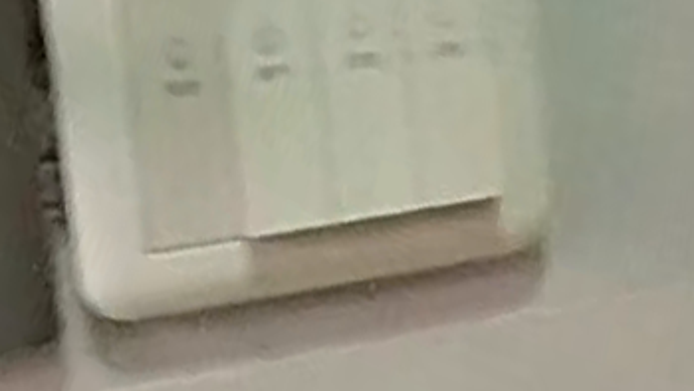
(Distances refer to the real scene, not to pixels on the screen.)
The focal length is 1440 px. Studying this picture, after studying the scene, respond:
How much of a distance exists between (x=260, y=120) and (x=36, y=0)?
0.041 m

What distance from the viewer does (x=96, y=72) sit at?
9.24 inches

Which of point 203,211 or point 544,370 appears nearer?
point 203,211

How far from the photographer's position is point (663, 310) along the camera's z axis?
0.286 m

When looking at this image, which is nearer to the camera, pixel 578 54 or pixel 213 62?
pixel 213 62

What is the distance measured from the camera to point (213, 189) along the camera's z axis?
24.2 centimetres

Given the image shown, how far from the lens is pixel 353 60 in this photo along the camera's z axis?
9.59 inches

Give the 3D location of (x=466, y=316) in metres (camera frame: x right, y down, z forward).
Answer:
(0.022, 0.022, 0.268)

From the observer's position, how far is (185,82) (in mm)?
236

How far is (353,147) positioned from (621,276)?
0.222 feet

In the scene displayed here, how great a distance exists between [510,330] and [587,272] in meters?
0.019

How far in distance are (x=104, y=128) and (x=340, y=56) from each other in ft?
0.135

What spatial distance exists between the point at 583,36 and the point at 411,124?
40mm

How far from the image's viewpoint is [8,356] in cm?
24.3

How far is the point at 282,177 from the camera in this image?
0.243m

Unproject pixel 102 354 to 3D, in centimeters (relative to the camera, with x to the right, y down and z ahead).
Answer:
(-4.2, 2.7, 24.8)

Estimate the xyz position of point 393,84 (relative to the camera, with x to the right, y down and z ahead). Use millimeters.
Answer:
(8, -19, 245)

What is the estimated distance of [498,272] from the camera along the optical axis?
265 mm

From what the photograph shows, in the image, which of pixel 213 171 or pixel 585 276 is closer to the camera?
pixel 213 171

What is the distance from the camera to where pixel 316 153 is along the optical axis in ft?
0.796

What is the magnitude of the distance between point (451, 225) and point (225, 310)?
0.139ft
